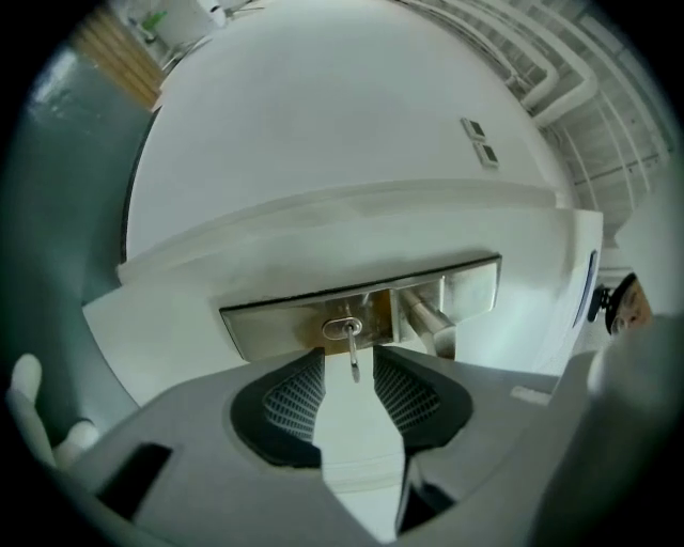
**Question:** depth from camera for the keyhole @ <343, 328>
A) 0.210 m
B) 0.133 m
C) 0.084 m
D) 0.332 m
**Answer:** B

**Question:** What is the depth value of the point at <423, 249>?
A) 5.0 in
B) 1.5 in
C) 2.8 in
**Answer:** A

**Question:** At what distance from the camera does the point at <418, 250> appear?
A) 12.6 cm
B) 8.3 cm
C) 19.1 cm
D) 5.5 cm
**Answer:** A

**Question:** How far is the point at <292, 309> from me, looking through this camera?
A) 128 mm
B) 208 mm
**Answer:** A

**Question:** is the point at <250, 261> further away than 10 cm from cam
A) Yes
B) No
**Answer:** A

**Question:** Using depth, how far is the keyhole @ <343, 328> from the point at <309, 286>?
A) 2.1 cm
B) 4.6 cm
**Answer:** B

